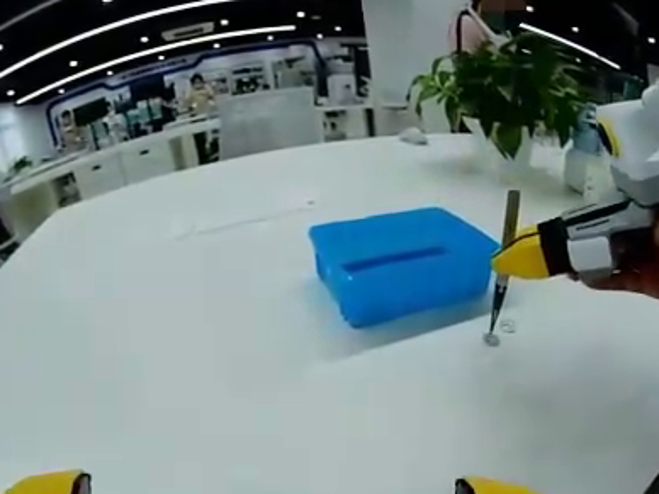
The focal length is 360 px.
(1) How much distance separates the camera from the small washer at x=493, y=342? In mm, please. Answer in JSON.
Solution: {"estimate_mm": 288}
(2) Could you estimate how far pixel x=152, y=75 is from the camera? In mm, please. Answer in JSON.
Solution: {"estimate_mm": 4180}
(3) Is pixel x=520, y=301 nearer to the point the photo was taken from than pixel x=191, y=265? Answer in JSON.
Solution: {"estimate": true}
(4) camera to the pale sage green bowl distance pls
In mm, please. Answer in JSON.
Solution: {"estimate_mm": null}
